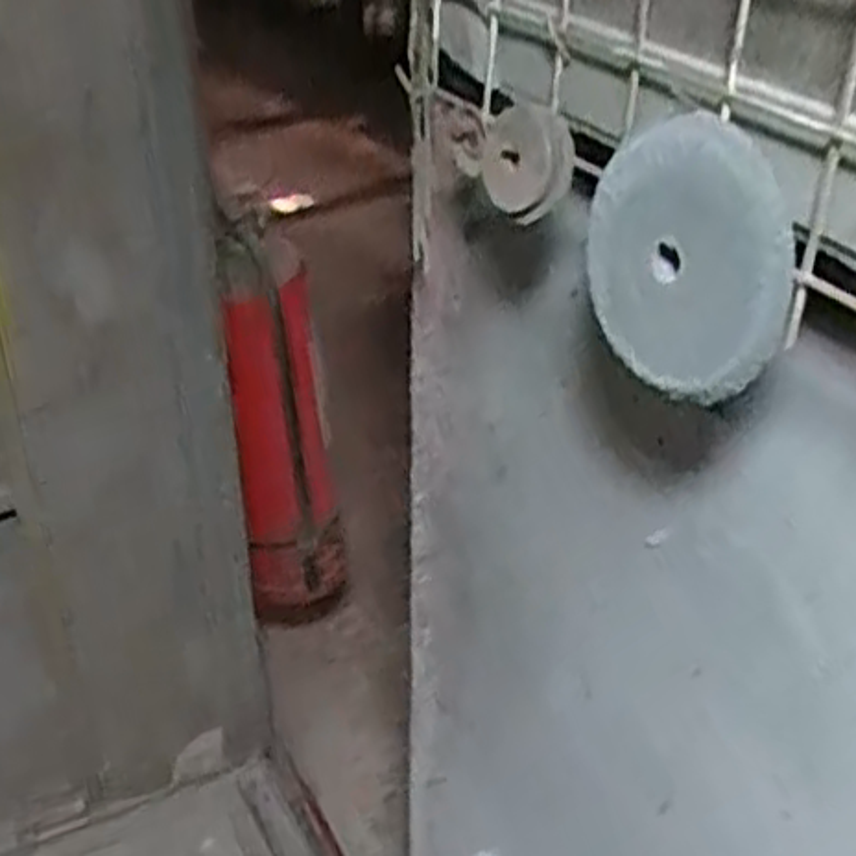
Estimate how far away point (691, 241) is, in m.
0.473
